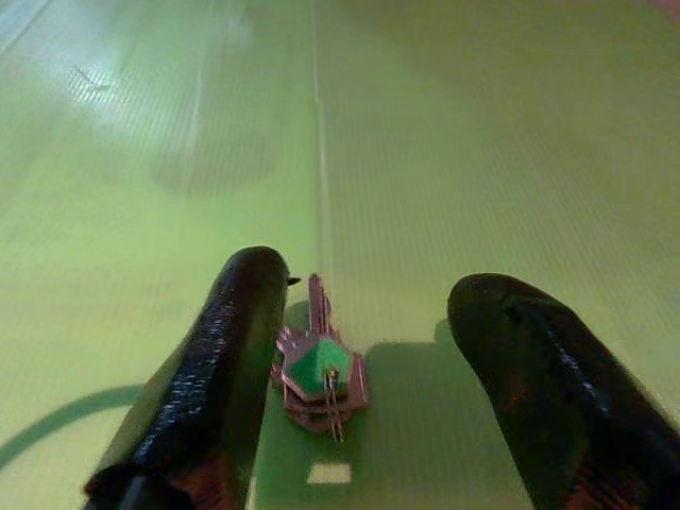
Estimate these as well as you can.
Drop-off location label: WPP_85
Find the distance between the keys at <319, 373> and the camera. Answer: 12.0 cm
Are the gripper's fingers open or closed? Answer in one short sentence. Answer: The gripper is open.
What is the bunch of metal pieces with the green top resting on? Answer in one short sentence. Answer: It is resting on a light green, finely ridged surface.
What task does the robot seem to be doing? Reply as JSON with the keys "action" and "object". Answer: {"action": "pick up", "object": "bunch of keys with a green tag"}
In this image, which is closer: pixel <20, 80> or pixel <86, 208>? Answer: pixel <86, 208>
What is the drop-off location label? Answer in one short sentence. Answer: The drop-off location label is WPP_85.
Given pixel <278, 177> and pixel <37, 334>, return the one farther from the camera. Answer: pixel <278, 177>
